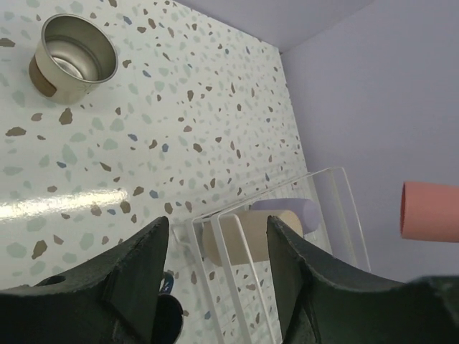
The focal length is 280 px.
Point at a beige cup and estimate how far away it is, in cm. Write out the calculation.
Location: (75, 59)
Endpoints: (38, 90), (98, 29)
Size in pixels = sqrt((98 - 38)^2 + (90 - 29)^2) = 86 px
Actual size: about 10.1 cm
Distance from the camera = focal length * actual size / size in pixels = 280 * 10.1 / 86 = 32.9 cm
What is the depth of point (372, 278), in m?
0.069
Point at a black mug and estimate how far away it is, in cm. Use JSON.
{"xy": [168, 325], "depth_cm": 32.8}
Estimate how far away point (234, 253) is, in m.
0.384
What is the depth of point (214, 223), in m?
0.368
